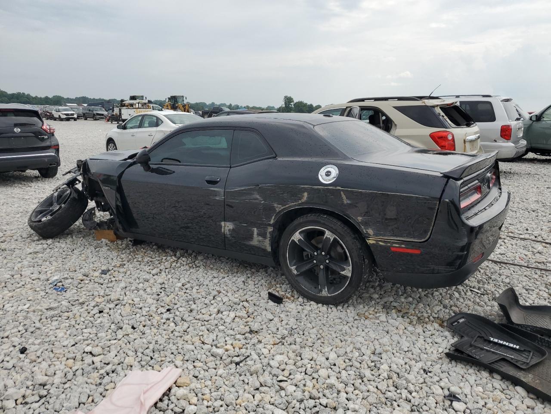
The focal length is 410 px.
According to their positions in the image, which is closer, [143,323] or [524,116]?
[143,323]

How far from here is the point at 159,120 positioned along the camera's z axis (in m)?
11.2

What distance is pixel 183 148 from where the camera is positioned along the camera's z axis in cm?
428

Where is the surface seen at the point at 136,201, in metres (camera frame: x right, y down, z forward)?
(-1.53, -0.06, 4.51)

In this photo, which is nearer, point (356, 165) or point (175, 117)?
point (356, 165)

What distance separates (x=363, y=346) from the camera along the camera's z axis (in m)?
3.00

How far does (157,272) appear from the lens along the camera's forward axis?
4.28m

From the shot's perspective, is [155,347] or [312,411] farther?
[155,347]

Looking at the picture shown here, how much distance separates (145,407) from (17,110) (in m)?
8.25

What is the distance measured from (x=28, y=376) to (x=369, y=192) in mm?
2667

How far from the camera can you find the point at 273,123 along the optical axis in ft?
12.5

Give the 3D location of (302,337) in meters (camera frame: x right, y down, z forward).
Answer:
(0.21, 0.99, 3.12)

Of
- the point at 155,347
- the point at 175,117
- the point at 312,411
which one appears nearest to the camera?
the point at 312,411

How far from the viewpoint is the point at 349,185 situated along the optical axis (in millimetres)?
3166

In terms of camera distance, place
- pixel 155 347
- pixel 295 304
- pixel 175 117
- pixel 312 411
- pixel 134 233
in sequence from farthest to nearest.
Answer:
pixel 175 117 > pixel 134 233 > pixel 295 304 > pixel 155 347 > pixel 312 411

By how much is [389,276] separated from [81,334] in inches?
95.3

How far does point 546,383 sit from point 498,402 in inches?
13.2

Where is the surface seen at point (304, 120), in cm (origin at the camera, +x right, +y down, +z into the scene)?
(28, -80, 385)

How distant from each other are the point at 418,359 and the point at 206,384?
1441 millimetres

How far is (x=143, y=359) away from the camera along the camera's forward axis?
2873 mm

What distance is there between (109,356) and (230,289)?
1260 millimetres

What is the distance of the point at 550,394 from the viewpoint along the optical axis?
238cm

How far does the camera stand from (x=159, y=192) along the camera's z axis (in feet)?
14.1
